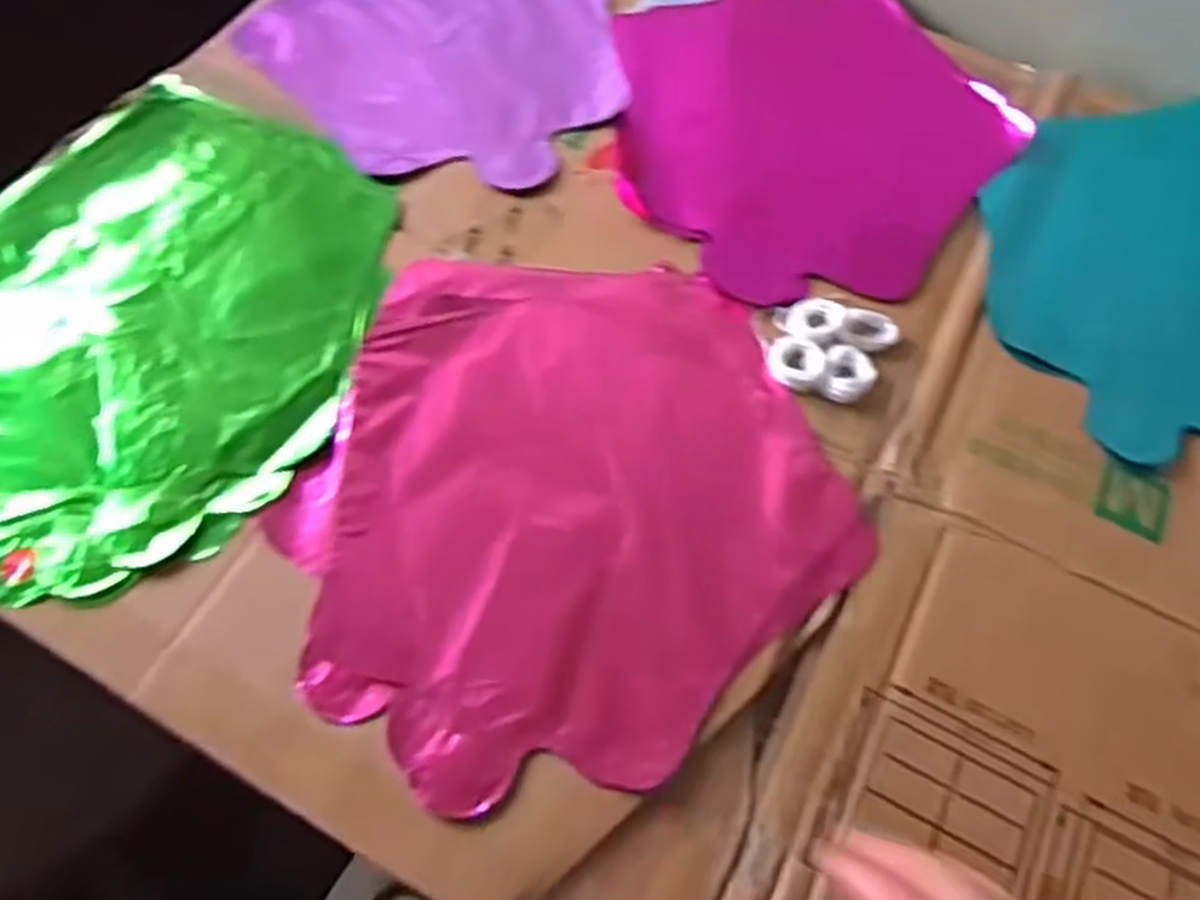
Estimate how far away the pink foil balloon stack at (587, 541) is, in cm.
44.9
